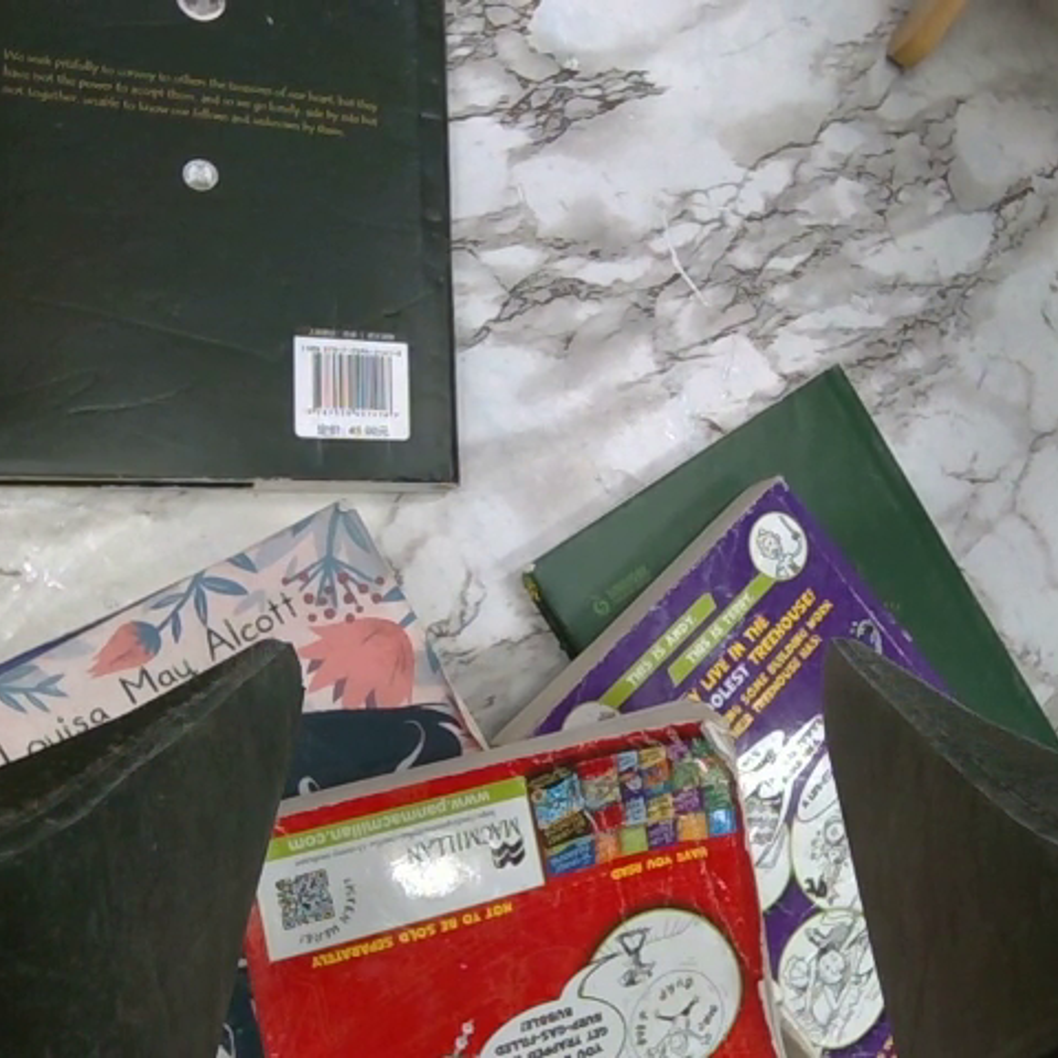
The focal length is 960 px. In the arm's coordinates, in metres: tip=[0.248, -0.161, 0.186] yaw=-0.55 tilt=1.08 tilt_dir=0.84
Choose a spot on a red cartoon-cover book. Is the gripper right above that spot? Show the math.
Red cartoon-cover book: pixel (508, 913)
Where the gripper would land: (430, 684)
Error right in the image: about 0.018 m
Error up in the image: about -0.057 m
Image right, in the arm's axes = (cos(yaw), sin(yaw)) = (cos(-0.55), sin(-0.55)) = (0.853, -0.523)
Image up, in the arm's axes = (-sin(yaw), cos(yaw)) = (0.523, 0.853)
Move = error right * image right + error up * image up = 0.018 * (0.853, -0.523) + (-0.057) * (0.523, 0.853) = (-0.014, -0.058) m
New position = tip + move = (0.248, -0.161) + (-0.014, -0.058) = (0.234, -0.219) m
Distance to move = sqrt((-0.014)^2 + (-0.058)^2) = 0.060 m
Lined up (within 0.02 m)? 0.060 >= 0.02, so no
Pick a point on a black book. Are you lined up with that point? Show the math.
Black book: pixel (184, 254)
Where the gripper would land: (430, 684)
Error right in the image: about -0.073 m
Error up in the image: about 0.128 m
Image right, in the arm's axes = (cos(yaw), sin(yaw)) = (cos(-0.55), sin(-0.55)) = (0.853, -0.523)
Image up, in the arm's axes = (-sin(yaw), cos(yaw)) = (0.523, 0.853)
Move = error right * image right + error up * image up = -0.073 * (0.853, -0.523) + 0.128 * (0.523, 0.853) = (0.005, 0.147) m
New position = tip + move = (0.248, -0.161) + (0.005, 0.147) = (0.253, -0.014) m
Distance to move = sqrt(0.005^2 + 0.147^2) = 0.147 m
Lined up (within 0.02 m)? 0.147 >= 0.02, so no
